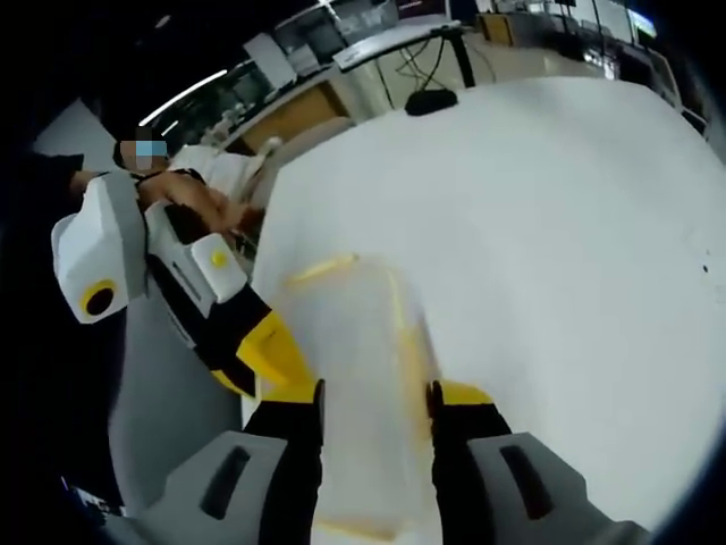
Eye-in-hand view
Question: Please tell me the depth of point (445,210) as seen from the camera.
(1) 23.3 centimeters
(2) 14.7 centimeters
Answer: (1)

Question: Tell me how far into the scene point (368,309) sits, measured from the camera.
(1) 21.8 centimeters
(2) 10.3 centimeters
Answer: (1)

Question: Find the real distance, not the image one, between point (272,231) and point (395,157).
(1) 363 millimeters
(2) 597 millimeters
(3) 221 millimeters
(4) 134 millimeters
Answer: (3)

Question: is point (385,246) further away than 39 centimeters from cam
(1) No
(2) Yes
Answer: (1)

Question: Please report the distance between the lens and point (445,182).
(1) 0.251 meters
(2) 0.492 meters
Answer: (1)

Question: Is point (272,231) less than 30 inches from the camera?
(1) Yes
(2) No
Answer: (1)

